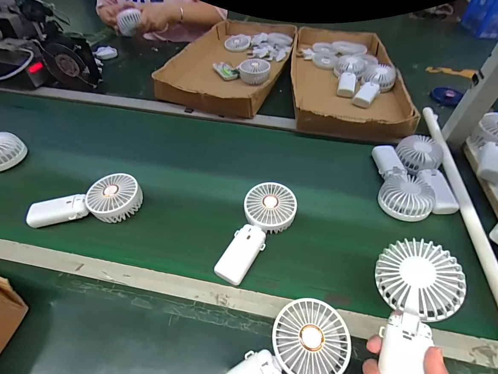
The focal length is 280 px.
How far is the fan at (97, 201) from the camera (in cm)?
49.5
